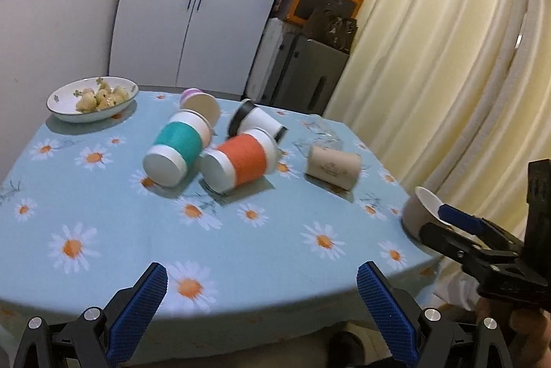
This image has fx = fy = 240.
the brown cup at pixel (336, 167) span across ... 5.8 cm
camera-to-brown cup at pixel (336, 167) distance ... 37.9 cm
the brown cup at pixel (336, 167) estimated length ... 8.9 cm
